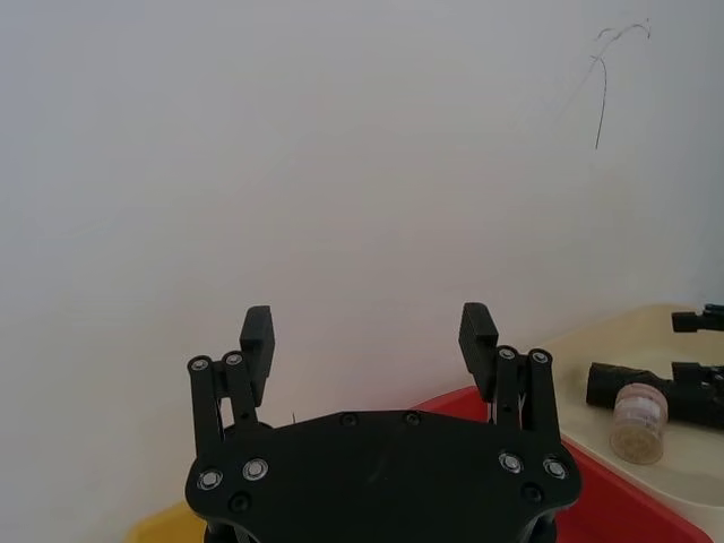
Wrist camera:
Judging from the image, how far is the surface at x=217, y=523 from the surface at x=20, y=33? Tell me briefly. approx 14.5 in
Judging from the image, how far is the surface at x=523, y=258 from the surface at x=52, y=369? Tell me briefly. roughly 20.2 in
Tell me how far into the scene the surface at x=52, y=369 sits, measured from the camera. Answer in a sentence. The camera is 14.4 in from the surface at x=52, y=369.
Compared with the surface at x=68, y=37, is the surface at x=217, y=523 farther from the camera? No
